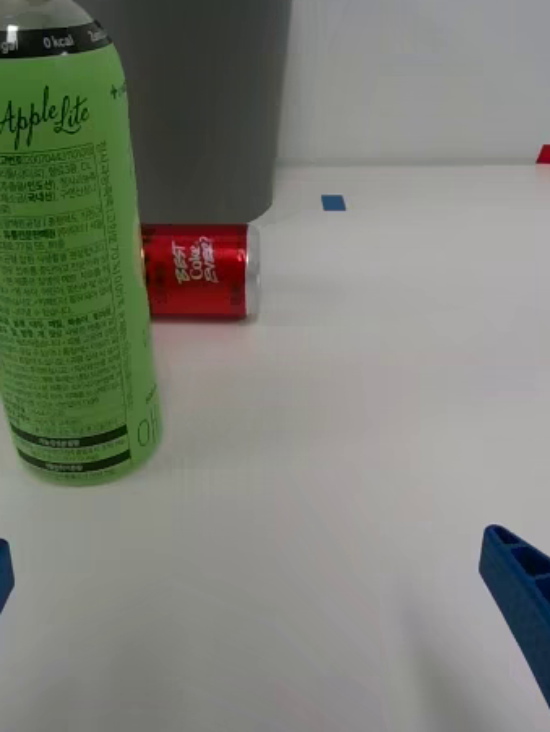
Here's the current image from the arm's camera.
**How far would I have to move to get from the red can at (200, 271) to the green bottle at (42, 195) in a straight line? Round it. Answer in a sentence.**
As the crow flies, the red can at (200, 271) to the green bottle at (42, 195) is 16 centimeters.

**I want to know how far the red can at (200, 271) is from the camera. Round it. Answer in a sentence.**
The camera is separated from the red can at (200, 271) by 35 centimeters.

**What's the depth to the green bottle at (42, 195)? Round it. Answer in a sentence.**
The green bottle at (42, 195) is at a depth of 19 centimeters.

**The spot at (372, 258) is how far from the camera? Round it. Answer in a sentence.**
The camera sees the spot at (372, 258) at a depth of 45 centimeters.

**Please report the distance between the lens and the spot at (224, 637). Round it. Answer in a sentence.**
The spot at (224, 637) lies at roughly 21 centimeters from the camera.

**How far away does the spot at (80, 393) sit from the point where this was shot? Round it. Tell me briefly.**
The spot at (80, 393) sits 23 centimeters from the camera.

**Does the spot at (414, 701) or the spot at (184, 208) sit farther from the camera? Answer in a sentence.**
Of the spot at (414, 701) and the spot at (184, 208), the camera is farther from the spot at (184, 208).

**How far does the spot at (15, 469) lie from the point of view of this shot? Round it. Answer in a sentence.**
Measured from the camera, the spot at (15, 469) is 27 centimeters away.

